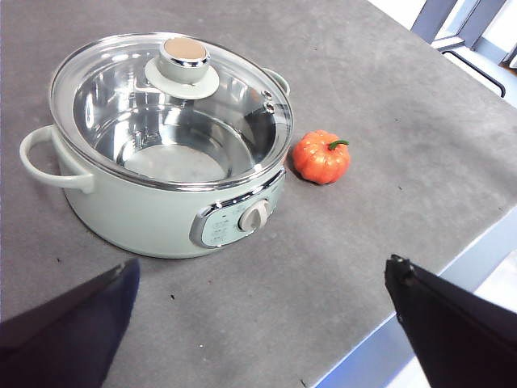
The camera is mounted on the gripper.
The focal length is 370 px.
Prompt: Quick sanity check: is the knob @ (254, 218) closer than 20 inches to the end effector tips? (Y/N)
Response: Y

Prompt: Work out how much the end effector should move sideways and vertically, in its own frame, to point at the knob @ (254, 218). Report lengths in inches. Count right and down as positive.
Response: (-0.4, +3.3)

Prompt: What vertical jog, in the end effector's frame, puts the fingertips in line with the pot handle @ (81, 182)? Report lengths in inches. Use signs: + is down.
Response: +1.2

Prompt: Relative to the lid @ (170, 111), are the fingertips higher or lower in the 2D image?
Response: lower

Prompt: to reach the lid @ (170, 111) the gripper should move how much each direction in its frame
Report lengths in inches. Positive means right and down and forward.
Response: (-4.9, -0.2, +14.8)

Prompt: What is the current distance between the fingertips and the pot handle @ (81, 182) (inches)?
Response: 9.6

